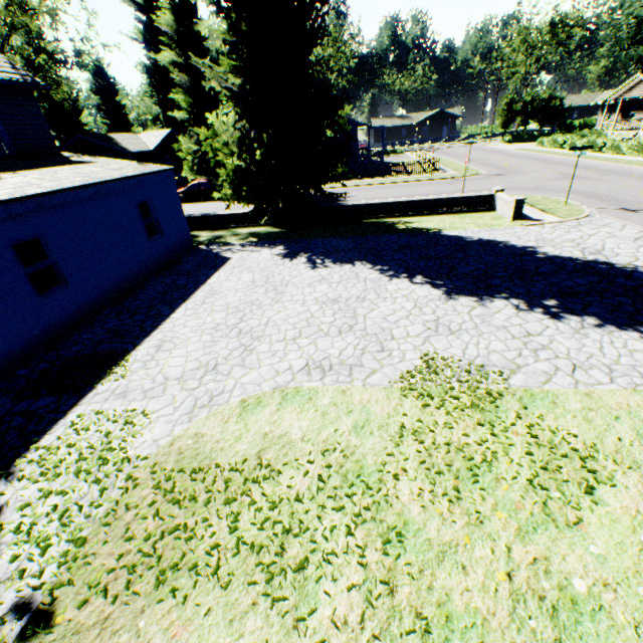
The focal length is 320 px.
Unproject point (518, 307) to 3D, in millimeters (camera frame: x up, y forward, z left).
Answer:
(331, 7844, -4817)

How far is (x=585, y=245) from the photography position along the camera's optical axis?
10875 mm

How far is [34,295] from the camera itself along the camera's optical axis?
8.25m

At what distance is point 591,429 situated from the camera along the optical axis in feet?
15.4

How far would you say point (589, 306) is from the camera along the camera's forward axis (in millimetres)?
7586

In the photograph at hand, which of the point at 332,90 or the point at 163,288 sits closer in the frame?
the point at 163,288

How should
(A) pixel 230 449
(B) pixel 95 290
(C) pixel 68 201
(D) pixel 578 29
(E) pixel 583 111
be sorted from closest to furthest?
1. (A) pixel 230 449
2. (C) pixel 68 201
3. (B) pixel 95 290
4. (D) pixel 578 29
5. (E) pixel 583 111

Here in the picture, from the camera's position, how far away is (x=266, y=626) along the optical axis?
123 inches

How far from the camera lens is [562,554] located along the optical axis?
3.42m

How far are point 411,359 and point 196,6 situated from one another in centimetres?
3368

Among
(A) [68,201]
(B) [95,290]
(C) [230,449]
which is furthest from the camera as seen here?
(B) [95,290]

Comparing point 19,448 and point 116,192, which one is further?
point 116,192

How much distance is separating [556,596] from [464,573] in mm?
821

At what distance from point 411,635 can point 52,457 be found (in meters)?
5.64

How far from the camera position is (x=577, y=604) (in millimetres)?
3061

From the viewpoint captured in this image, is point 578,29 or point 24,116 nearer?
point 24,116

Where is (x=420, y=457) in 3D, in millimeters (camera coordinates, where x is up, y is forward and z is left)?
(-1932, 4562, -1404)

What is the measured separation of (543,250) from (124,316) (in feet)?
44.6

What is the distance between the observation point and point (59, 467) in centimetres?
499

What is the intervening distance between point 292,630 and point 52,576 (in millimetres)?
2848

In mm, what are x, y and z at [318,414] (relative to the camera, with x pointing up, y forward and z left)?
(-1575, 5449, 43)

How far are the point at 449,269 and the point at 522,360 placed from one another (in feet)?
15.6

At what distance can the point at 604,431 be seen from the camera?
4652 mm
